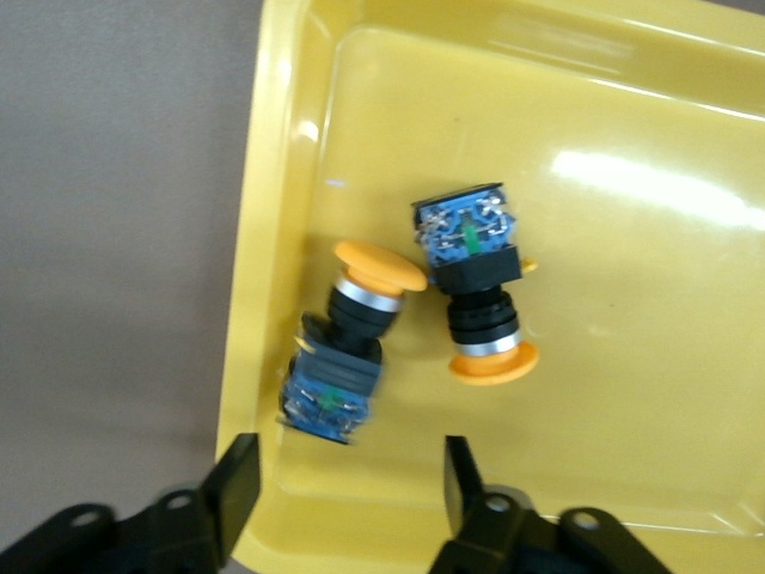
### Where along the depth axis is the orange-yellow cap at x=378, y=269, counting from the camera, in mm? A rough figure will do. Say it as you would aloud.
One hundred seventy-eight millimetres

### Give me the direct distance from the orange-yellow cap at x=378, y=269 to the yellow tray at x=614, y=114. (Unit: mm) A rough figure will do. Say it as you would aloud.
One hundred twenty-six millimetres

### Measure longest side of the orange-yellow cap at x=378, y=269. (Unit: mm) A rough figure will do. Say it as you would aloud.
Thirty-seven millimetres

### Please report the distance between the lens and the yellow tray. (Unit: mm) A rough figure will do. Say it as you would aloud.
Two hundred millimetres

